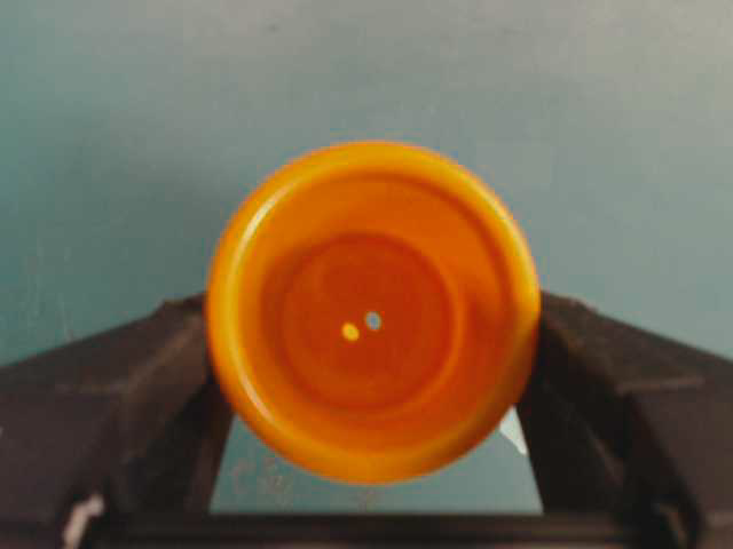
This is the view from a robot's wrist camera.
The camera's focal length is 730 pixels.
Can you see the teal tabletop? Yes.
